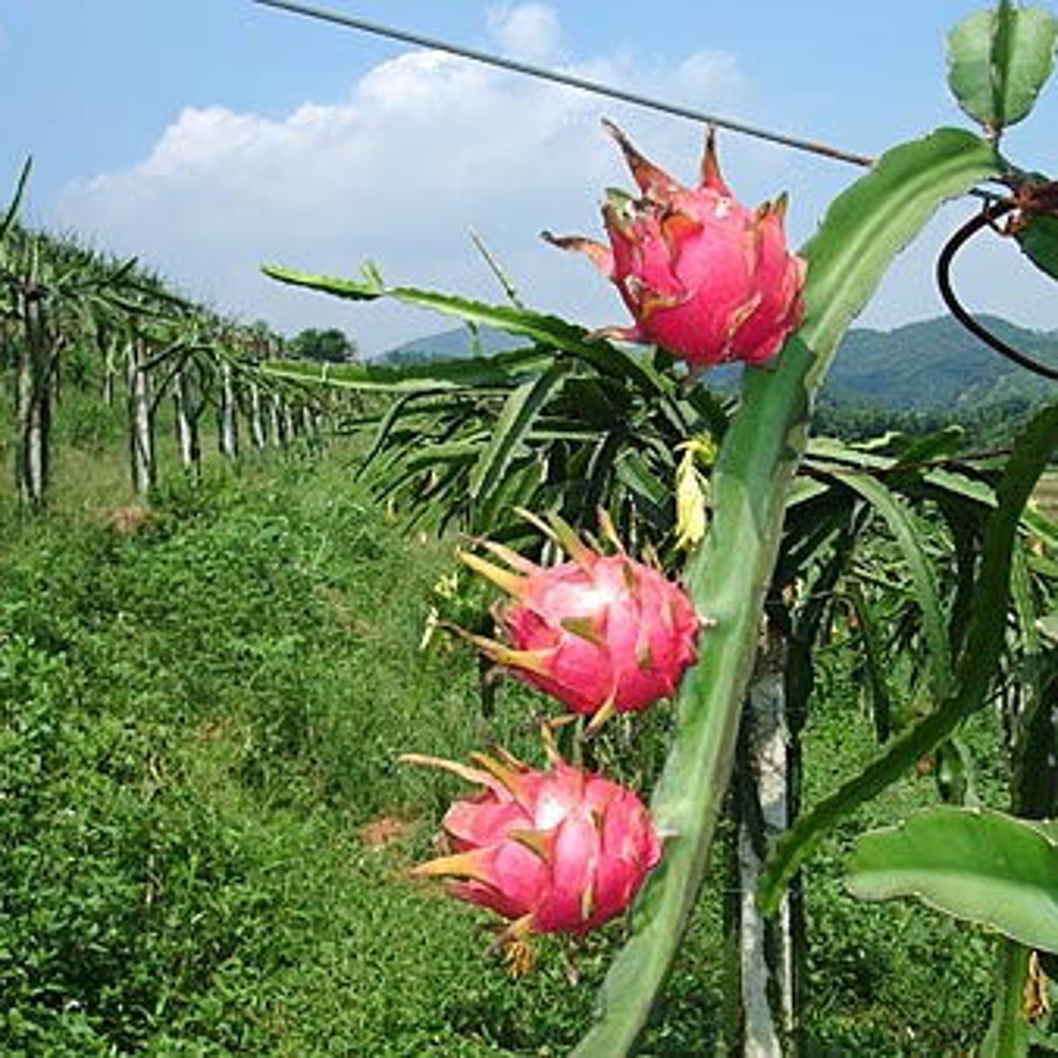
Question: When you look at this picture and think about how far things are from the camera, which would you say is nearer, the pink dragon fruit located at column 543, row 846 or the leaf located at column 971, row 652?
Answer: pink dragon fruit

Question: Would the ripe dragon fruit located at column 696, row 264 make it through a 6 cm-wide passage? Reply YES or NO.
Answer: NO

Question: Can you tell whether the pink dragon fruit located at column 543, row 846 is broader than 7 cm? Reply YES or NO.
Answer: YES

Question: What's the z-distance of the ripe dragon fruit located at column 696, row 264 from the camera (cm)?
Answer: 108.7

